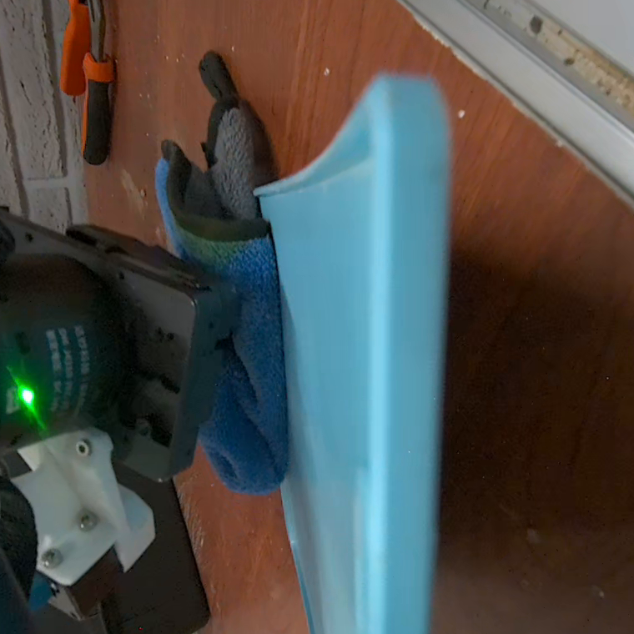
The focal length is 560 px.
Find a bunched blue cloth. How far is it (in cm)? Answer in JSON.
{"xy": [249, 405], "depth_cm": 23.9}
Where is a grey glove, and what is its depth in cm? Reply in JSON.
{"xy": [233, 136], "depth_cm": 26.2}
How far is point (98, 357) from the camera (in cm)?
19.5
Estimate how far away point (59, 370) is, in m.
0.181
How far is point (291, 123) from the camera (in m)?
0.246
